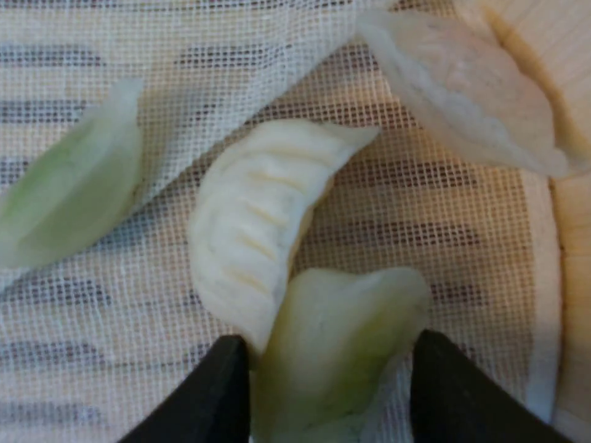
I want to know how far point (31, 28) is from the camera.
Roughly 125 millimeters from the viewpoint.
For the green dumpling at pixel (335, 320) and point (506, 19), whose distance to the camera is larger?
My answer is point (506, 19).
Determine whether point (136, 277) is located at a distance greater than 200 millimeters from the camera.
no
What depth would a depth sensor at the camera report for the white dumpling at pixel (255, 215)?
Its depth is about 106 millimeters.
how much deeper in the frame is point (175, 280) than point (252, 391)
That's about 21 millimeters.
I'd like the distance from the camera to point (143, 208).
The depth is 126 millimeters.
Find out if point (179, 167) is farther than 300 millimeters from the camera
no
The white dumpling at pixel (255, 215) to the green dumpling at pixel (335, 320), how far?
25 millimeters
